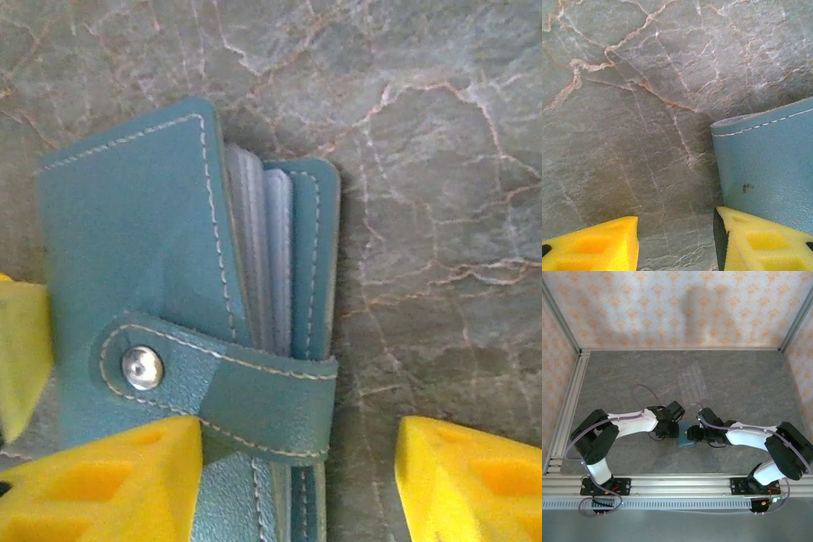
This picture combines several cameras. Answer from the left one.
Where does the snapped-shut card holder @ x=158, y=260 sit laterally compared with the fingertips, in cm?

3.0 cm left

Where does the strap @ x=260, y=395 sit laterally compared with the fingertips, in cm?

0.7 cm left

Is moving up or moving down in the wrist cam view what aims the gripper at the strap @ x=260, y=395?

up

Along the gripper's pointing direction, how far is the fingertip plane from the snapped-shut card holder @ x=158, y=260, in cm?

1.7 cm

